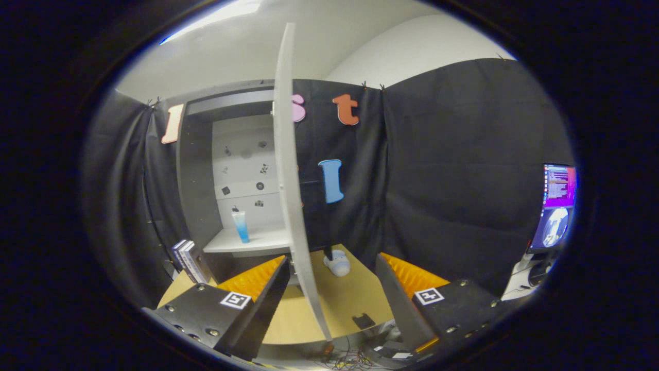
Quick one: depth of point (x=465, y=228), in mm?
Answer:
717mm.
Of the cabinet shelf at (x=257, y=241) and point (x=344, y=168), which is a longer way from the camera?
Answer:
Point (x=344, y=168).
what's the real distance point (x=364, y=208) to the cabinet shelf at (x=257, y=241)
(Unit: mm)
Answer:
854mm.
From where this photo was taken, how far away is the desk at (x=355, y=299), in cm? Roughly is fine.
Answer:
56cm.
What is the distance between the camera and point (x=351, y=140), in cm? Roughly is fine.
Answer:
113cm.
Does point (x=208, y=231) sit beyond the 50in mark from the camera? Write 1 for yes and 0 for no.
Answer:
0
